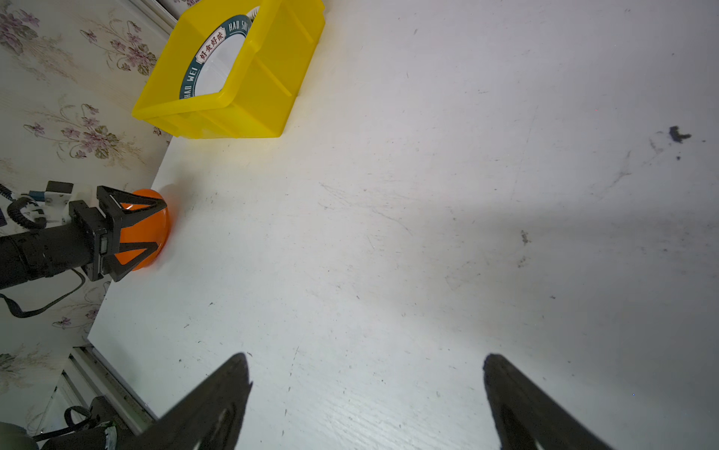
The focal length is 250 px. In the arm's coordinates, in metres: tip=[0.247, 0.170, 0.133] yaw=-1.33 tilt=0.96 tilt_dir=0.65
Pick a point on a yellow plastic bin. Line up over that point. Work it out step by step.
Yellow plastic bin: pixel (248, 110)
Where the gripper would land: (441, 348)
Gap right in the picture: about -0.205 m
Gap up in the picture: about 0.270 m
Picture right, in the arm's axes = (cos(yaw), sin(yaw)) = (cos(-1.33), sin(-1.33)) = (0.238, -0.971)
Picture up, in the arm's axes = (-sin(yaw), cos(yaw)) = (0.971, 0.238)
Move = gap right * picture right + gap up * picture up = -0.205 * (0.238, -0.971) + 0.270 * (0.971, 0.238) = (0.213, 0.263) m
Target = tip + move = (0.247, 0.170) + (0.213, 0.263) = (0.460, 0.433) m
Length of the move = sqrt(0.213^2 + 0.263^2) = 0.338 m
Lined up already (within 0.02 m)? 0.338 >= 0.02, so no
